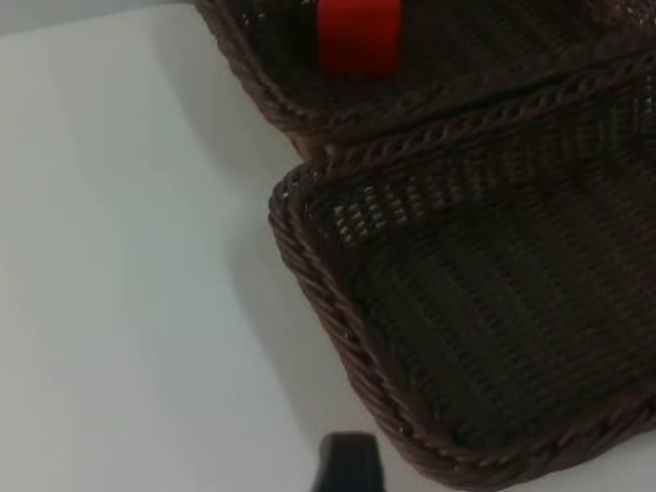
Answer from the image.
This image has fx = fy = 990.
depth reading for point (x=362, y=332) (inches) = 17.4
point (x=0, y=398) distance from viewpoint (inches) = 19.3
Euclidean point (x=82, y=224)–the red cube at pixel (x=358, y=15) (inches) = 7.9
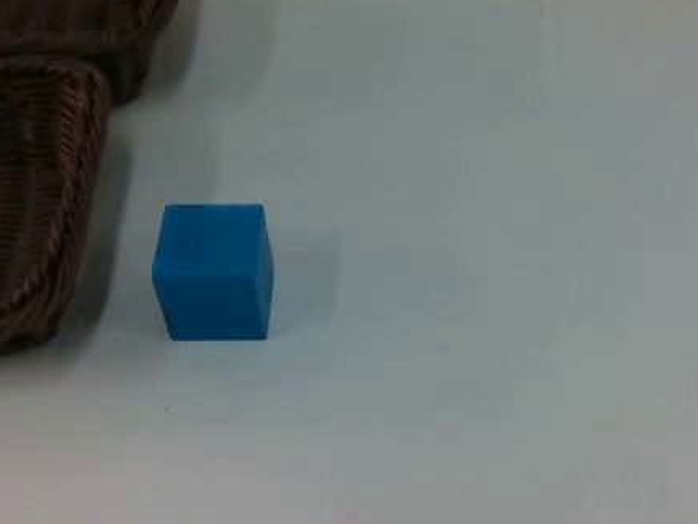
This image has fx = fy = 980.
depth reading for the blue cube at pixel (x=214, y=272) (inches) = 18.5
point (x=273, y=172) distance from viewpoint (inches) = 23.3
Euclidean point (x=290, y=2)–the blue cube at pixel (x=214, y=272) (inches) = 12.2
